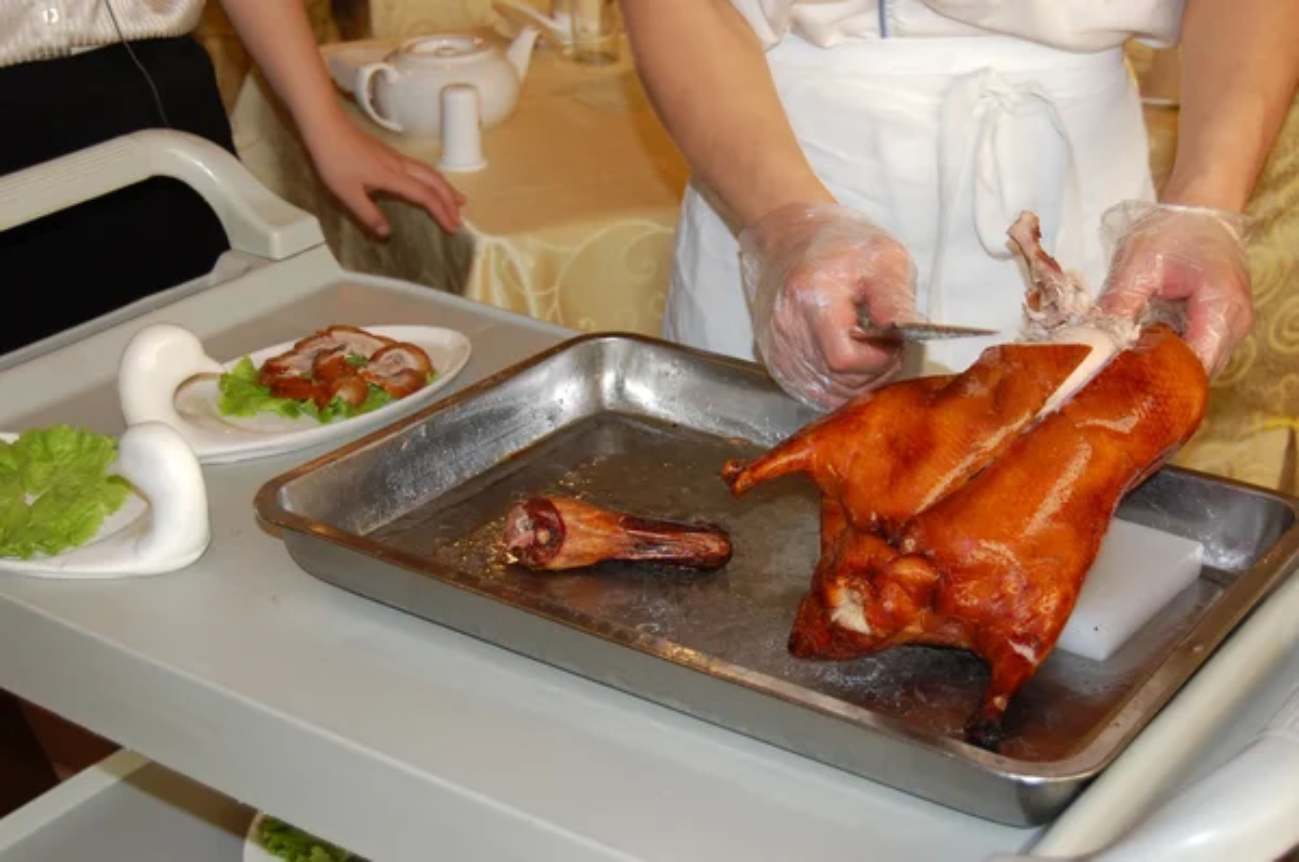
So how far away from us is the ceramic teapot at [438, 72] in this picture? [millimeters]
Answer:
Somewhere near 2550 mm.
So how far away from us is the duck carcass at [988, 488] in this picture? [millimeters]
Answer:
Somewhere near 1459 mm.
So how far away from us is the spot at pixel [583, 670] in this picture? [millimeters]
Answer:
Somewhere near 1436 mm.
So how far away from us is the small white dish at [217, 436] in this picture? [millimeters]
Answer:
Somewhere near 1661 mm.
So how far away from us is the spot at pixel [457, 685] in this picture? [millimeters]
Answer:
Somewhere near 1453 mm.
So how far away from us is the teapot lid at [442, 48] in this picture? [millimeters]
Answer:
Somewhere near 2635 mm.
